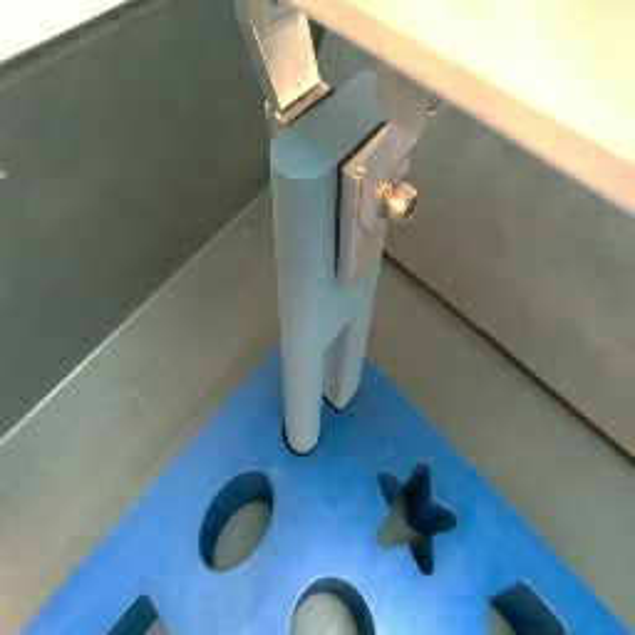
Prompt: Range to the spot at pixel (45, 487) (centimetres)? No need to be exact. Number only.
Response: 26

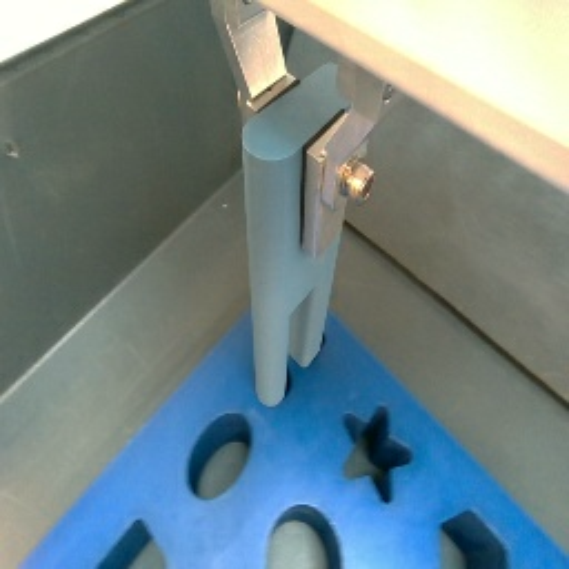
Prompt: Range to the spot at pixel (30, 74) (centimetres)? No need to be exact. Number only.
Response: 22

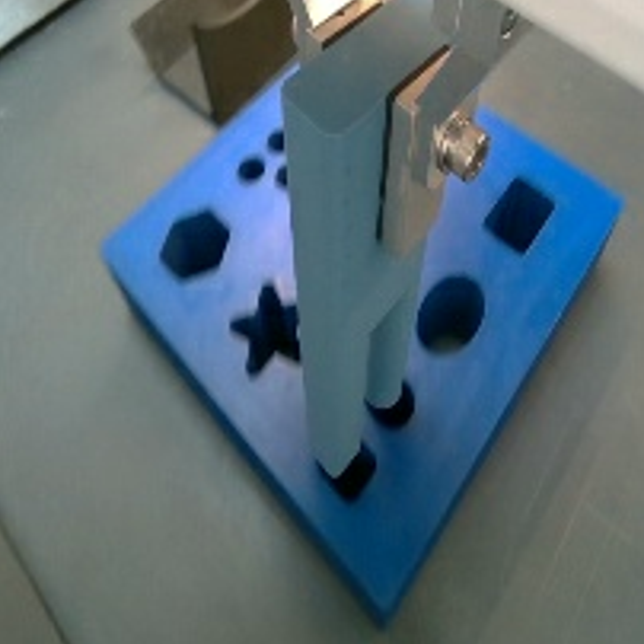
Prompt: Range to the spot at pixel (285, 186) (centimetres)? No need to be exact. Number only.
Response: 33

